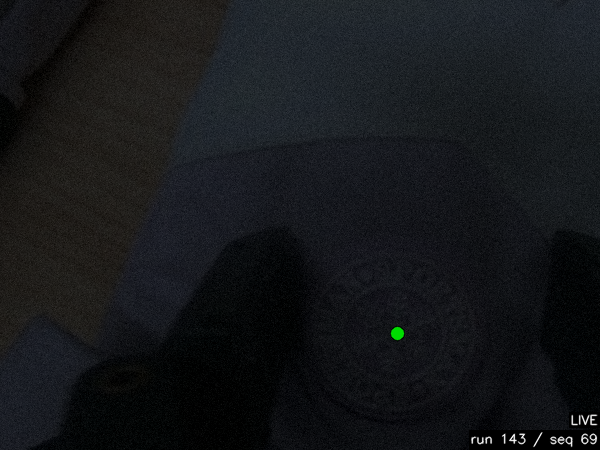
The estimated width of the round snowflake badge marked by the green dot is 2.7 cm.
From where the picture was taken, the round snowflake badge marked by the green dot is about 9.3 cm away.
